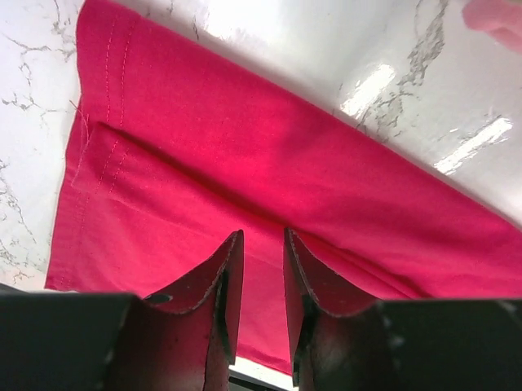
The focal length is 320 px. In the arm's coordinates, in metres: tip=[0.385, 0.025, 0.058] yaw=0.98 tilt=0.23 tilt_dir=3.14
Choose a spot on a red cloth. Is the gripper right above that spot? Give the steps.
Red cloth: pixel (191, 151)
Spot straight below the gripper: (272, 181)
Error right in the image ≈ -0.044 m
Error up in the image ≈ 0.017 m
Image right, in the arm's axes = (cos(yaw), sin(yaw)) = (cos(0.98), sin(0.98)) = (0.557, 0.830)
Image up, in the arm's axes = (-sin(yaw), cos(yaw)) = (-0.830, 0.557)
Move = error right · image right + error up · image up = -0.044 · (0.557, 0.830) + 0.017 · (-0.830, 0.557) = (-0.039, -0.027) m
Target = tip + move = (0.385, 0.025) + (-0.039, -0.027) = (0.346, -0.002) m
Distance to move = √((-0.039)² + (-0.027)²) = 0.047 m
Lined up (within 0.02 m)? 0.047 ≥ 0.02, so no
